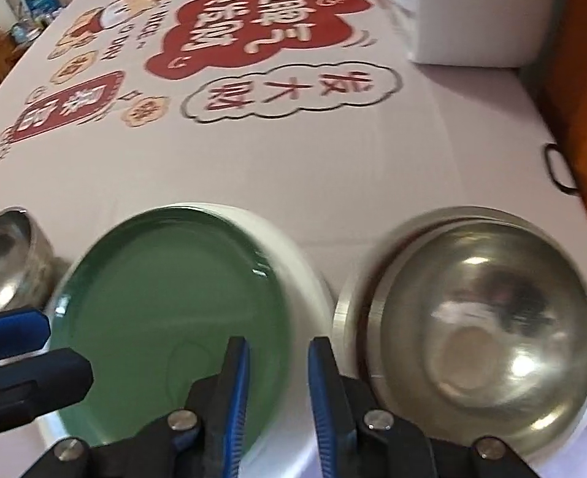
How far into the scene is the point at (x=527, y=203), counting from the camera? 25.3 centimeters
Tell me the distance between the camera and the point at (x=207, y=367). 19.5 centimeters
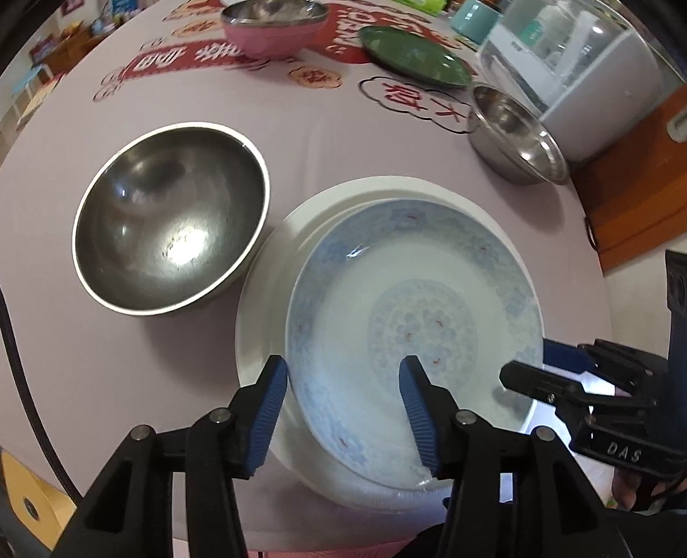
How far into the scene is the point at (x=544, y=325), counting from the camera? 20.9 centimeters
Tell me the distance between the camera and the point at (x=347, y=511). 12.9 centimeters
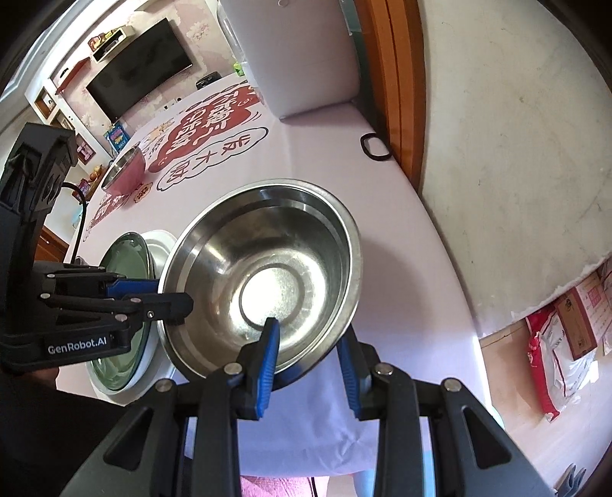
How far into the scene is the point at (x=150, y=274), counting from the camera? 17.1 centimeters
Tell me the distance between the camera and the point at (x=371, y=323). 15.4 centimeters
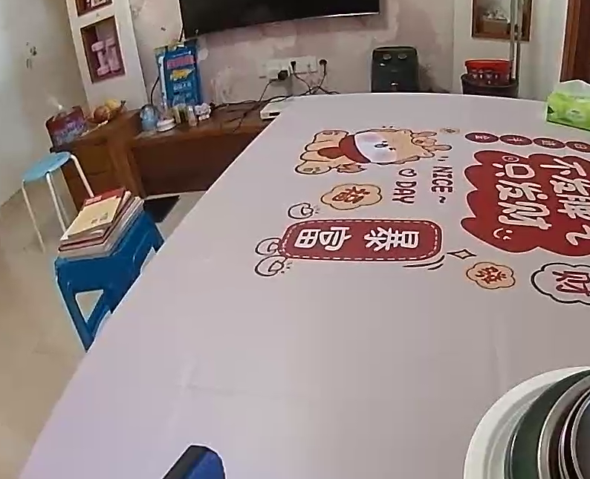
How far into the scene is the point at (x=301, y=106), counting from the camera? 113.3 centimeters
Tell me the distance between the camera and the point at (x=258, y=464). 34.6 centimeters
